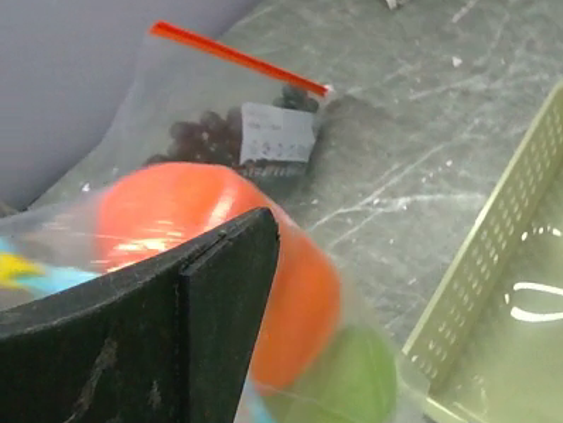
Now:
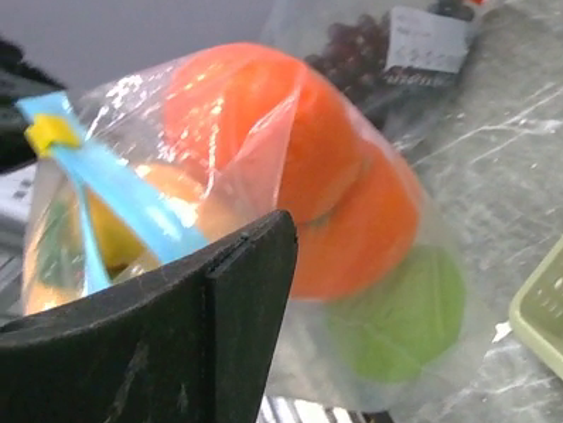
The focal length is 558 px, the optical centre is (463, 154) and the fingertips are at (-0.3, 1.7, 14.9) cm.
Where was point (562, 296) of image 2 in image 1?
[435, 357]
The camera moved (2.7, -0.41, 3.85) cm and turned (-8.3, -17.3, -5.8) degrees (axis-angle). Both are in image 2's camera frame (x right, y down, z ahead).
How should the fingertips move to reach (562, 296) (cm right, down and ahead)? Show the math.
Same point in image 1: (435, 357)
Lens distortion: small
Without the rotation = (435, 357) rotated by (8.3, 17.3, 5.8) degrees = (588, 278)
Disparity in x = 588 - 562 = 26 px
Pixels from centre = 588 - 463 = 125 px
Depth = (focal length · move right - pixels from centre · move ahead) / disparity = (558 · 2.7 - 125 · 3.85) / 26 = (1506.6 - 481.25) / 26 = 1025.35 / 26 = 39.4 cm
Right of the camera = (x - centre x) · depth / focal length = (562 - 463) · 39.4 / 558 = 7.0 cm
Down from the camera = (y - centre y) · depth / focal length = (296 - 154) · 39.4 / 558 = 10.0 cm
Offset = (right, down, depth) - fingertips = (7.0, 10.0, 39.4) - (-0.3, 1.7, 14.9) = (7.3, 8.3, 24.5) cm
Would closing now pinch that exact spot? no
